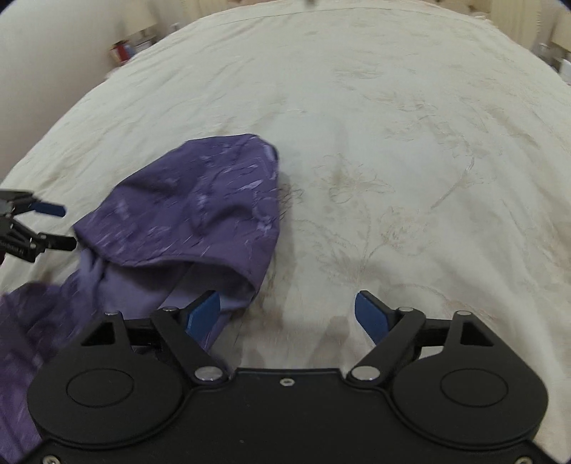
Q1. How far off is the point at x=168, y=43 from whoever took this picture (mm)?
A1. 743 mm

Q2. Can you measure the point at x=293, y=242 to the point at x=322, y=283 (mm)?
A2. 41 mm

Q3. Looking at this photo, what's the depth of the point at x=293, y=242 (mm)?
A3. 199 mm

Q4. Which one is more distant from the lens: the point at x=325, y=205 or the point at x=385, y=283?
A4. The point at x=325, y=205

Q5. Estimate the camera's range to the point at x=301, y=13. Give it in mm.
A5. 652 mm

